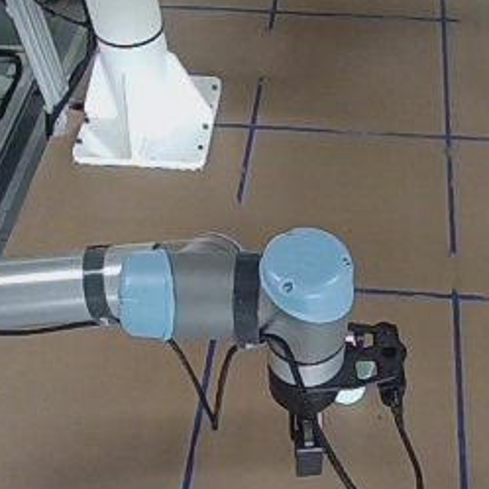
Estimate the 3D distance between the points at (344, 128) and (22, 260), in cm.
88.5
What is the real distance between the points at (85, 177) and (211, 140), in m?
0.254
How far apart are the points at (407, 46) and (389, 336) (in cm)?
111.4
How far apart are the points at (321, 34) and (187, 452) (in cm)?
104.6
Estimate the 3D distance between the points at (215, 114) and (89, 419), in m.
0.697
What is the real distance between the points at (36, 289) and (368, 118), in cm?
95.2
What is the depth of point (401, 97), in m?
1.538
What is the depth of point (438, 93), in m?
1.553
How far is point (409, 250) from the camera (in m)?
1.299
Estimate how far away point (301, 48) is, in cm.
163.5
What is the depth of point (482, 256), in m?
1.290
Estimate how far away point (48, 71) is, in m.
1.376
